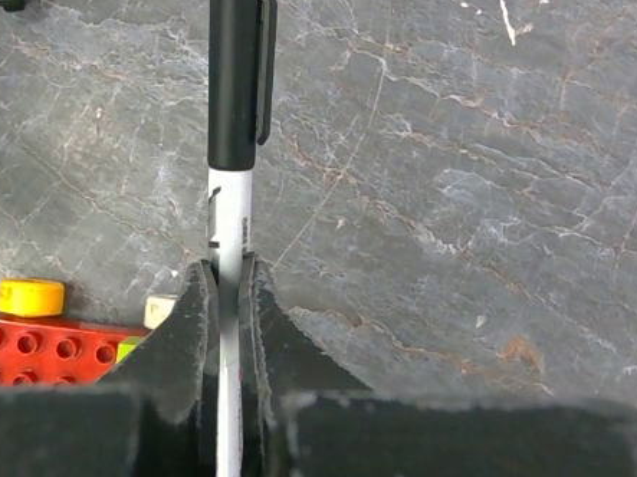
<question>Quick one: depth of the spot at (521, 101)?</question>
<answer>28.2 cm</answer>
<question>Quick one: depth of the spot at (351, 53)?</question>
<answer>27.7 cm</answer>
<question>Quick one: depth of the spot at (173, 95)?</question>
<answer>27.1 cm</answer>
